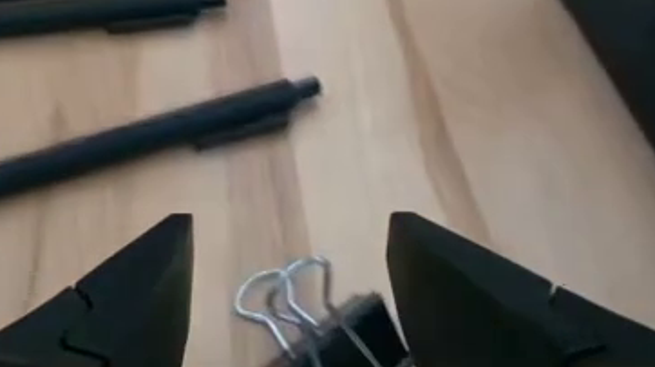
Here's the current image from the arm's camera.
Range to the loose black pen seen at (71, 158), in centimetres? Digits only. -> 15.5
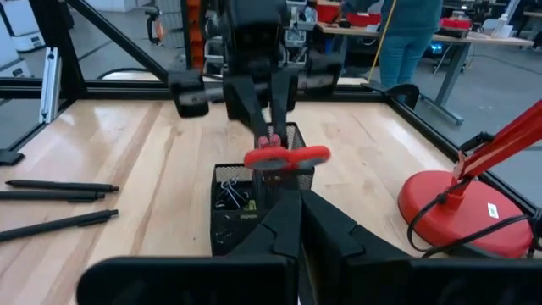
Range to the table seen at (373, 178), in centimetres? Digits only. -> 42.5
